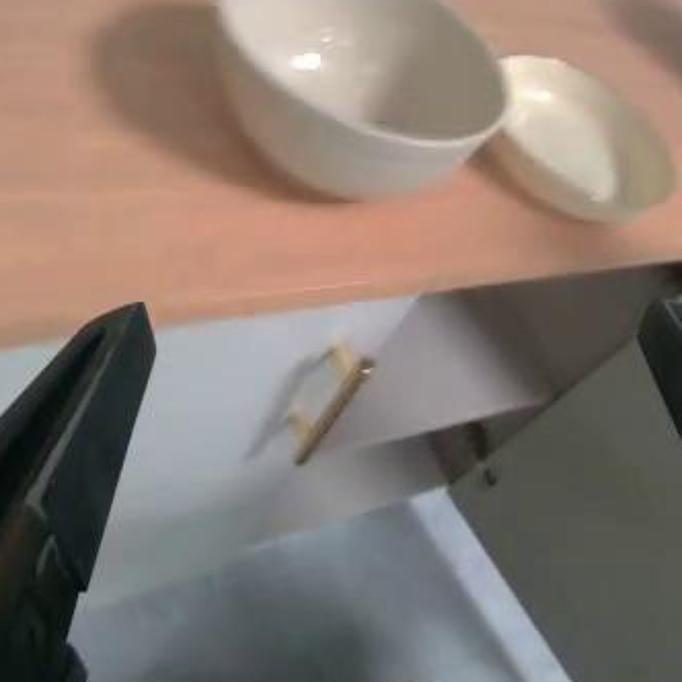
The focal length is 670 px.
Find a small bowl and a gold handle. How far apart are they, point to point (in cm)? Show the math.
Small bowl: at (360, 68), depth ≈ 36.1 cm
Gold handle: at (356, 370), depth ≈ 39.5 cm
Difference across the image ≈ 16.5 cm
Depth difference = 39.5 - 36.1 = 3.4 cm
Distance = √(difference across the image² + depth difference²) = √(16.5² + 3.4²) = 16.8 cm
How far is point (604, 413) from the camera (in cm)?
74.1
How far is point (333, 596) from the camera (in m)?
0.977
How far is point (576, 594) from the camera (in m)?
0.852
